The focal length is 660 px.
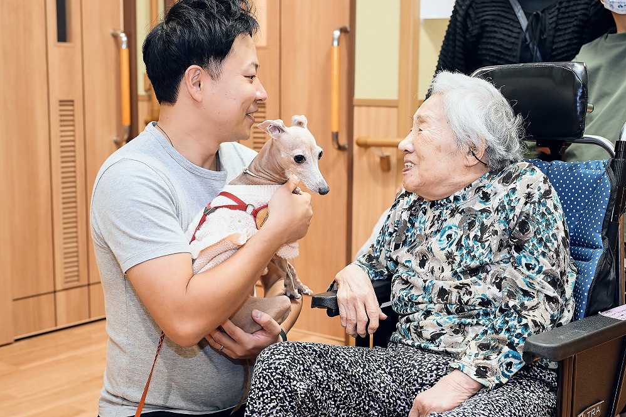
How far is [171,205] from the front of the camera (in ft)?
4.58

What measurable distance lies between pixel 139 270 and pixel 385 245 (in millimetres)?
749

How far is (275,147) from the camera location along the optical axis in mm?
1504

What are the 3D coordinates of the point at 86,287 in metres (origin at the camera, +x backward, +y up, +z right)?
(-3.66, -0.44, -1.26)

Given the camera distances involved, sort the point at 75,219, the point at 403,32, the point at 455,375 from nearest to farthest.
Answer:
the point at 455,375
the point at 403,32
the point at 75,219

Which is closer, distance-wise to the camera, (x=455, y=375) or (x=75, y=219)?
(x=455, y=375)

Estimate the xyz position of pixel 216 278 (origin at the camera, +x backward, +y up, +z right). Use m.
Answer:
(-1.32, -0.14, -0.19)

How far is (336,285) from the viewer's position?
1790 millimetres

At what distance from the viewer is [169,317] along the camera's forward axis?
1.30 meters

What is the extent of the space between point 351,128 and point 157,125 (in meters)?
1.75

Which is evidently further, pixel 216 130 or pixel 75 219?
pixel 75 219

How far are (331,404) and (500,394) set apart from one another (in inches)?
14.0

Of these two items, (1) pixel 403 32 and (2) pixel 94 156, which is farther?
(2) pixel 94 156

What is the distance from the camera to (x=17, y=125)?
10.8ft

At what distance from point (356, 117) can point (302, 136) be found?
67.1 inches

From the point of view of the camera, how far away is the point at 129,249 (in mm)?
1299

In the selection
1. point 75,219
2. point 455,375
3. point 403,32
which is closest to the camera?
point 455,375

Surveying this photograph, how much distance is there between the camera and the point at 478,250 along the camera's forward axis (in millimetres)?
1569

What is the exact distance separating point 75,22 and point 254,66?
2356 mm

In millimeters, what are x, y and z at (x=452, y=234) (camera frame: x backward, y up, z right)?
(-1616, -64, 342)

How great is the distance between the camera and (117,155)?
142cm

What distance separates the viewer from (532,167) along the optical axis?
160cm

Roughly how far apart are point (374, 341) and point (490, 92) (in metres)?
0.73
